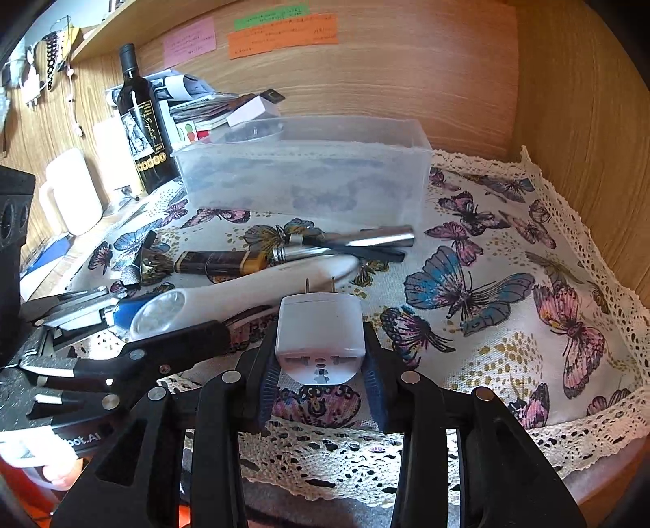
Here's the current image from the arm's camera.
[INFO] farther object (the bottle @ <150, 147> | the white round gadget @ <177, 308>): the bottle
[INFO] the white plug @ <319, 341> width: 1.4 inches
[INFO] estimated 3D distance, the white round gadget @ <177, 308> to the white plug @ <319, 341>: 3.1 inches
